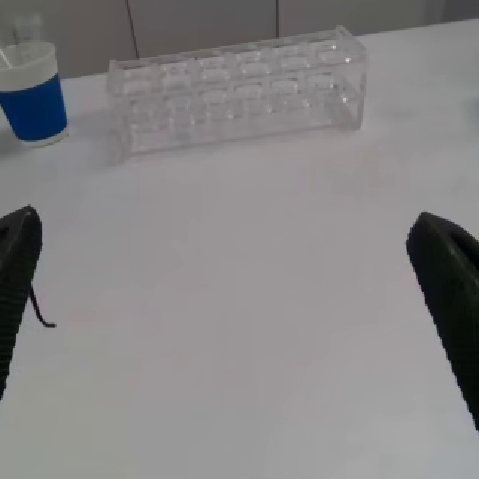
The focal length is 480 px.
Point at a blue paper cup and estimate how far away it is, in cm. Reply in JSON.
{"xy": [24, 73], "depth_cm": 47.1}
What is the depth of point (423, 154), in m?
0.42
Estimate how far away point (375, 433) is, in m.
0.25
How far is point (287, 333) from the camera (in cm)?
29.9
